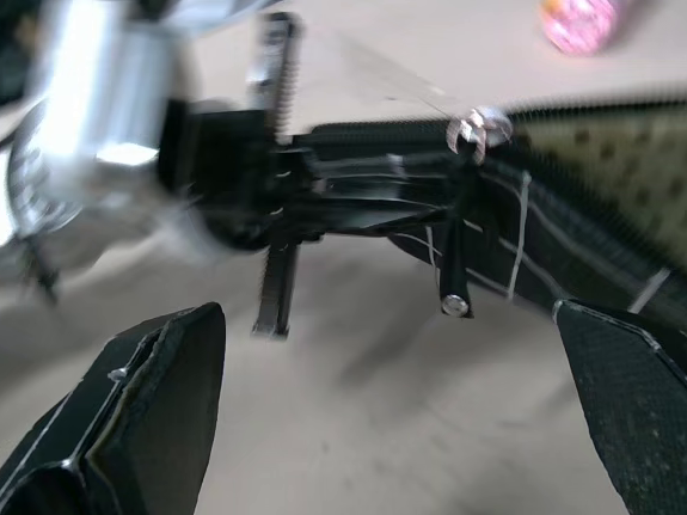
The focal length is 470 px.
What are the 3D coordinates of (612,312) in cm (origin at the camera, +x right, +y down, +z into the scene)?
(4.9, 1.0, 8.5)

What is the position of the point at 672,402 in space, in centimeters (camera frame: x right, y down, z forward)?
(4.7, 2.1, 6.7)

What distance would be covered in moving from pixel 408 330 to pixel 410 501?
78 millimetres

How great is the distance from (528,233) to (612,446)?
0.190 ft

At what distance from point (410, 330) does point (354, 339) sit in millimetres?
28

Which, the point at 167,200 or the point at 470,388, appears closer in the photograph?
the point at 167,200

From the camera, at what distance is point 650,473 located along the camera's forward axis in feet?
0.23

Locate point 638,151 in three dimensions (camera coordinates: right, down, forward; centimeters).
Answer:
(6.8, -2.5, 11.0)

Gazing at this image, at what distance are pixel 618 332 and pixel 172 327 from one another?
7.4 centimetres

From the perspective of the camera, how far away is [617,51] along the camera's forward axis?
366 mm

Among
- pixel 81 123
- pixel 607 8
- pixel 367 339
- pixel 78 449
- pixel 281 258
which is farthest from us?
pixel 607 8

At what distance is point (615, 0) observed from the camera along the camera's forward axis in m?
0.34

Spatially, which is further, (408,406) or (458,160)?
(408,406)

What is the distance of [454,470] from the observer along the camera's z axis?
18.7cm

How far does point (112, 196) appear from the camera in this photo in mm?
117

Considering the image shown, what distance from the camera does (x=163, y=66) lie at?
0.12 metres

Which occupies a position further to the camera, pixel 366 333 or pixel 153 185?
pixel 366 333

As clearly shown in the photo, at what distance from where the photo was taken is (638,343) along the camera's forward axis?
0.243 ft

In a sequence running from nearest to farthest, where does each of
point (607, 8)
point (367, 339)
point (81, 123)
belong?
point (81, 123), point (367, 339), point (607, 8)

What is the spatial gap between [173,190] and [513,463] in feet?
0.53

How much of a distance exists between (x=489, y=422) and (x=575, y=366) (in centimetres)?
11.4

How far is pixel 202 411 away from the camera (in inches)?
3.26

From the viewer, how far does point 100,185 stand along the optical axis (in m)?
0.11
